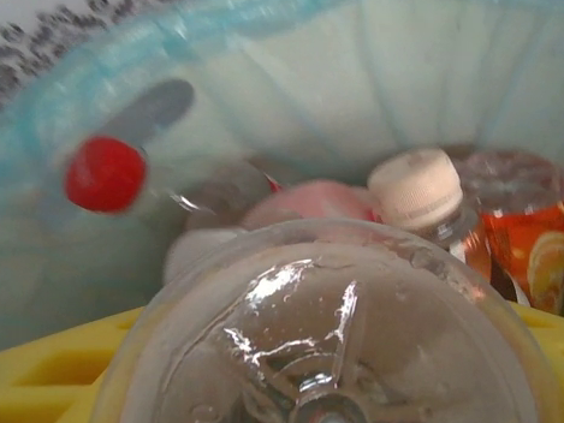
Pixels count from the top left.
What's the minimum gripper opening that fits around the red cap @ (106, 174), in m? 0.030 metres, roughly.
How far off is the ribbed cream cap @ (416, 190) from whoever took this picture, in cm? I'd estimate 16.5 centimetres.
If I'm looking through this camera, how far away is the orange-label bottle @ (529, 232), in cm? The depth is 20.0 centimetres.
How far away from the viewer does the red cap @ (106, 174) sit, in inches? The red cap @ (106, 174) sits about 7.2 inches away.
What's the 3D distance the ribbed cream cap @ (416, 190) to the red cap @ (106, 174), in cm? 11.9 centimetres
